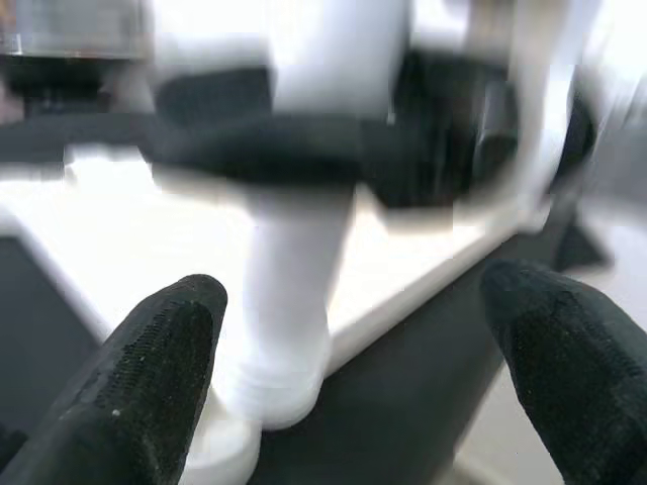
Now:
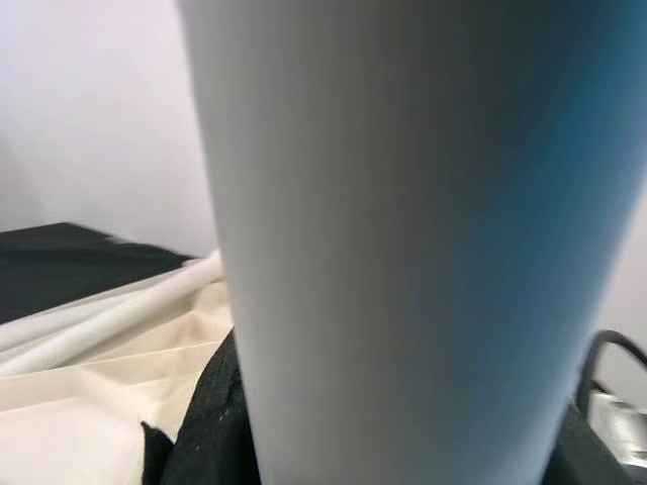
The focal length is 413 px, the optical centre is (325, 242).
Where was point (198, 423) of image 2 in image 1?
on the gripper
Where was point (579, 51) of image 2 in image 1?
out of view
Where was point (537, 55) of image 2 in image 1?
out of view
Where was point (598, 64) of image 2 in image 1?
out of view
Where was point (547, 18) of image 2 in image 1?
out of view
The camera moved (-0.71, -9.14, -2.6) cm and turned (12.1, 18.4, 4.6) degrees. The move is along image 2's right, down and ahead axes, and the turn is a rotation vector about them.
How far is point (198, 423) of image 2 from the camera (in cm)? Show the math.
In image 1: it moves with the camera, so can't triangulate
Depth by eye ≈ 6.5 cm
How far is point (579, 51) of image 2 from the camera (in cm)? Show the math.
In image 1: out of view, so can't triangulate
Depth by eye ≈ 4.3 cm
